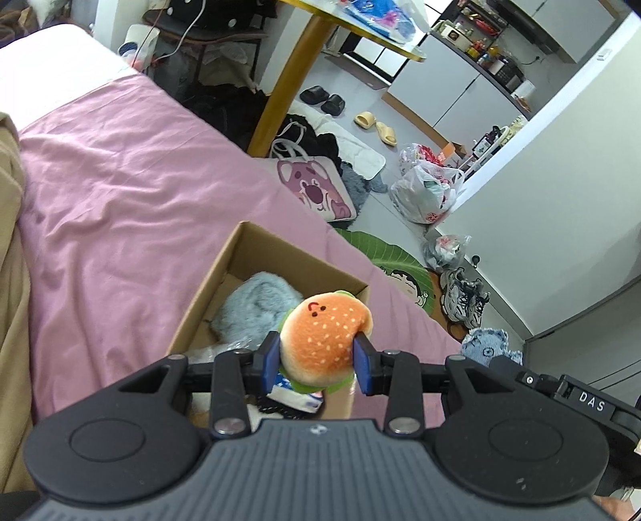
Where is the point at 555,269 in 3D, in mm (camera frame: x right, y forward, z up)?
(1069, 1022, -6)

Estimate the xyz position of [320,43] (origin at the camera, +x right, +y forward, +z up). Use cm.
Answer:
(0.7, 60.4, 57.5)

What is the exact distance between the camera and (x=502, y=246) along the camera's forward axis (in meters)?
1.124

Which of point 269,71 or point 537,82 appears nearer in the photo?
point 269,71

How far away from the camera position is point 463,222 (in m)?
1.166

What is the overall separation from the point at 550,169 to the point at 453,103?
1234 mm

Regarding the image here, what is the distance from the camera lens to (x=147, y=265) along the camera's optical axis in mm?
286

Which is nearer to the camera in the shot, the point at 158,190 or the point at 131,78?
the point at 158,190

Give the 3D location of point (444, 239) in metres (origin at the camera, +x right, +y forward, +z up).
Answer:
(0.528, 1.158, 0.118)

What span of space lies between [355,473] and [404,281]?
1.083m

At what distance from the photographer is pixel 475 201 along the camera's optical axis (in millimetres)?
1080

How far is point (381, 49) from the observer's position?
2.085 metres

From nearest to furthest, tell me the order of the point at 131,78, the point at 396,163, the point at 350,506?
1. the point at 350,506
2. the point at 131,78
3. the point at 396,163

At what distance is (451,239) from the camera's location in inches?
44.69

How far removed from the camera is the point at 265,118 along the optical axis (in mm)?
815

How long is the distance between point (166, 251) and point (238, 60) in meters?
1.186

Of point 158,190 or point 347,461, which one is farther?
point 158,190

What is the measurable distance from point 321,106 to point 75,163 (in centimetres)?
144.6

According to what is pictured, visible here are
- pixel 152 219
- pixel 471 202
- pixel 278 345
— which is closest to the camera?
pixel 278 345

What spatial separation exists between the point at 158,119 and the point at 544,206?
127.6cm

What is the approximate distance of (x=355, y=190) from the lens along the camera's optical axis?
1.205 m

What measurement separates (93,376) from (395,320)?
36.2 centimetres

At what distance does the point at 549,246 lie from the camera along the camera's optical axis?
991mm
